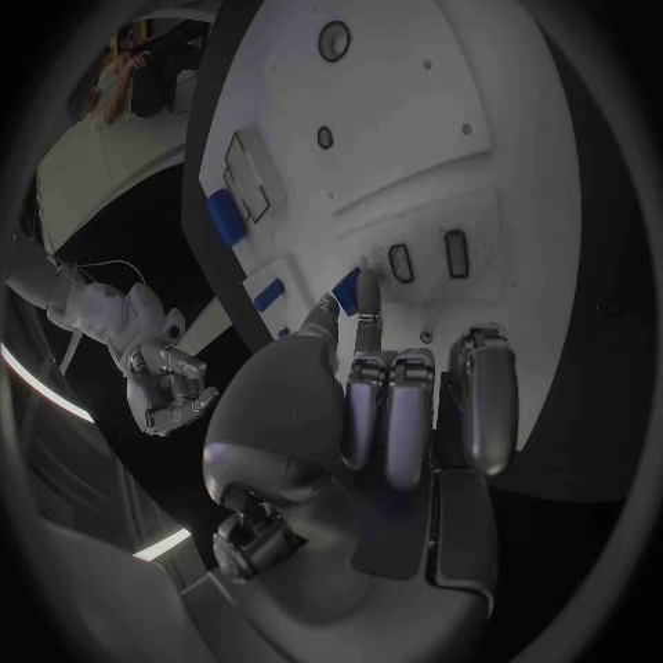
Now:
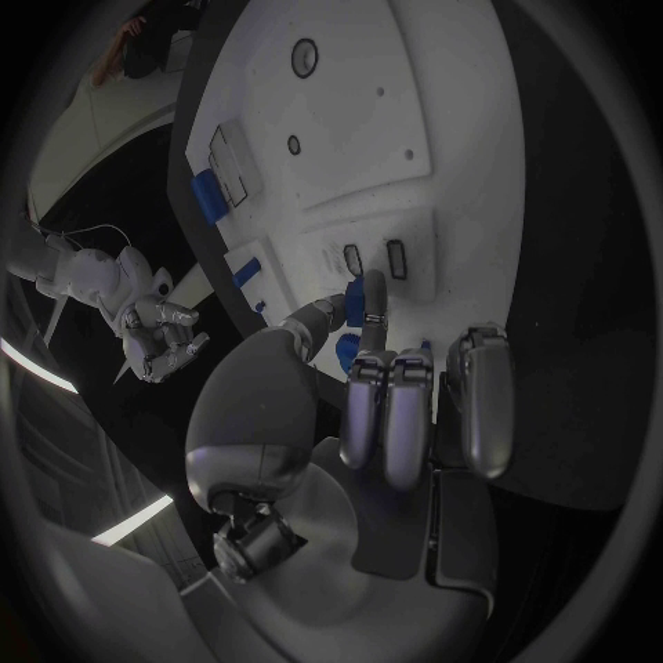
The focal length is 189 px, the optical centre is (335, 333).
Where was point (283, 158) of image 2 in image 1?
[312, 156]
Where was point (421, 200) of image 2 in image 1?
[480, 183]
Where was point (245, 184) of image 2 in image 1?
[266, 193]
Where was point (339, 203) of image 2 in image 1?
[380, 199]
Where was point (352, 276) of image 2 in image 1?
[399, 283]
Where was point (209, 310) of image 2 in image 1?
[228, 344]
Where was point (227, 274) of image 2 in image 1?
[246, 302]
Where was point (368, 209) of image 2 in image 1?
[417, 200]
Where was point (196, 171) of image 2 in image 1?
[211, 193]
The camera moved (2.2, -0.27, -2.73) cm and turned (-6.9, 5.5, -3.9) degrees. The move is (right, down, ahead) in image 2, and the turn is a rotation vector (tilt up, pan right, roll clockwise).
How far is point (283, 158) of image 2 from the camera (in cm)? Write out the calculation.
Same point in image 1: (312, 156)
Lens distortion: too large to triangulate
Depth ≈ 12.3 cm
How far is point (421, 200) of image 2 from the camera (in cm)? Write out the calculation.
Same point in image 1: (480, 183)
Lens distortion: too large to triangulate
Depth ≈ 9.7 cm
